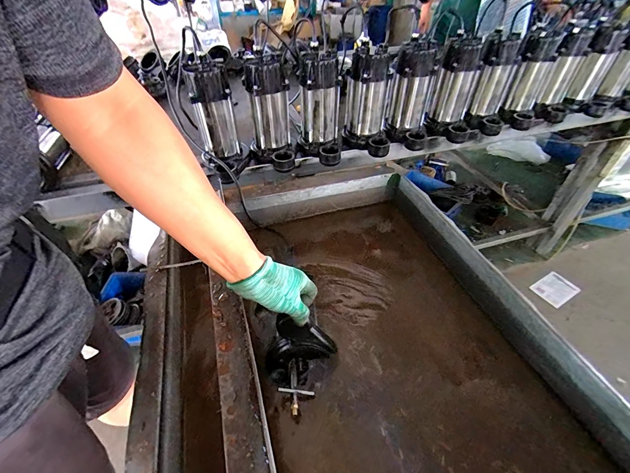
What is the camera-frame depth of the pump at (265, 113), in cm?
70.8
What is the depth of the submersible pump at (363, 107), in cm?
76.2
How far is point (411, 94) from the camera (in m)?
0.754
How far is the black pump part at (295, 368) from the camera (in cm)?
47.6
